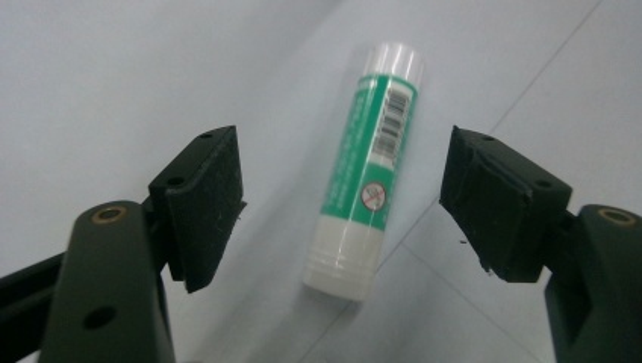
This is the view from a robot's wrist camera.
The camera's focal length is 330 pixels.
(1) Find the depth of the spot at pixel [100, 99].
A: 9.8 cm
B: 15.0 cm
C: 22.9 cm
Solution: B
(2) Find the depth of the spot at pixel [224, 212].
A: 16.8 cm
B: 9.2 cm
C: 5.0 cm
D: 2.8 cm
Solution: B
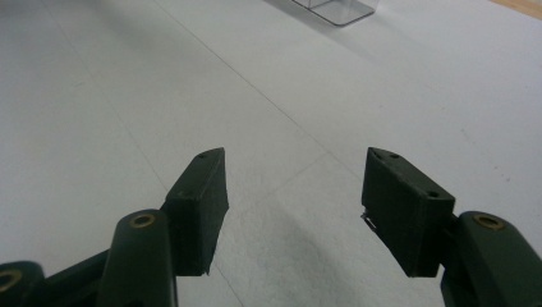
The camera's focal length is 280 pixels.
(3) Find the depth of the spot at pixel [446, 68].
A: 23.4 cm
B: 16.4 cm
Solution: A
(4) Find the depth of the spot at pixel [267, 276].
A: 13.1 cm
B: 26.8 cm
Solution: A
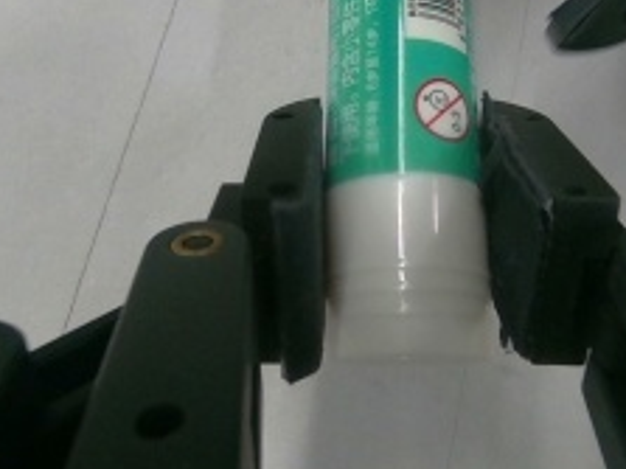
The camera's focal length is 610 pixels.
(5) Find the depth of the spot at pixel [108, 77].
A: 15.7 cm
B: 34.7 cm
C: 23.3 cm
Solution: A
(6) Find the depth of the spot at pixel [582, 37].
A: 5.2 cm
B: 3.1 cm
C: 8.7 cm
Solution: C
